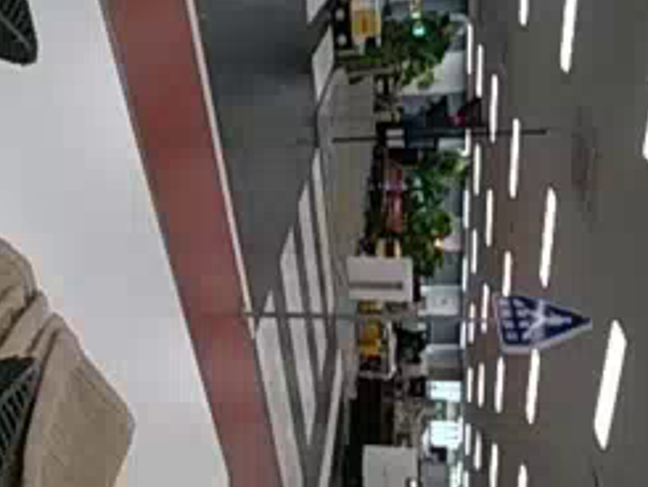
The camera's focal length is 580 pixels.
Q: Please tell me how long the blue pedestrian sign is. No need to be exact. Tell me briefly.
A: Best guess, 0.5 m.
Q: Checking: how far is the blue pedestrian sign from my camera right now? No need to be exact. Answer in a sentence.
A: I'd say 3.2 m.
